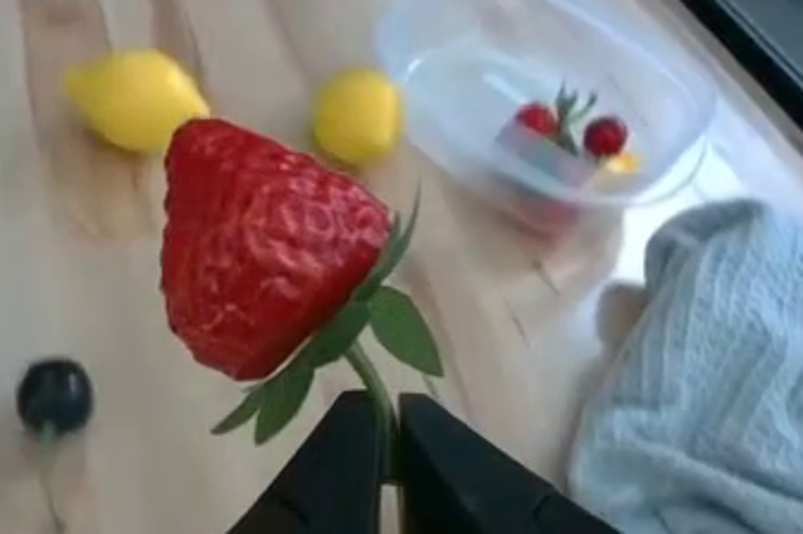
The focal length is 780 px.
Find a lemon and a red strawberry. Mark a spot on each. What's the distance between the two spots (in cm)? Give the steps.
Lemon: pixel (134, 94), depth: about 31.8 cm
Red strawberry: pixel (277, 227), depth: about 11.3 cm
Offset across the image: about 10.2 cm
Depth offset = 31.8 - 11.3 = 20.5 cm
Total distance = sqrt(offset across the image^2 + depth offset^2) = sqrt(10.2^2 + 20.5^2) = 22.9 cm
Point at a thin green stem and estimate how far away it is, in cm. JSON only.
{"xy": [389, 442], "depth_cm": 9.3}
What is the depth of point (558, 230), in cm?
38.3
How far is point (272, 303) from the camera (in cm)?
11.2
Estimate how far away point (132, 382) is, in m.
0.273
